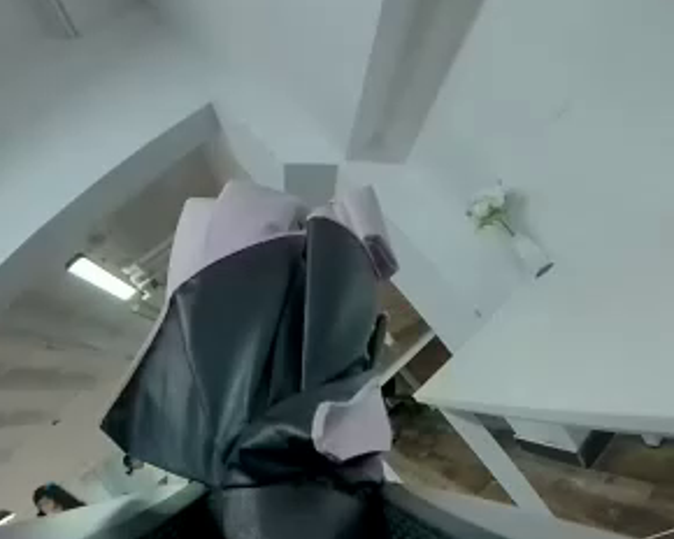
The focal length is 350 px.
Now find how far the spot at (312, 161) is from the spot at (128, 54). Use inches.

48.0 in

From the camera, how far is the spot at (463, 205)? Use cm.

118.9 cm

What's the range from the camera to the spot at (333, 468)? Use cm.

9.2 cm

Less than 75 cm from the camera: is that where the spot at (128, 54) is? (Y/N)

N

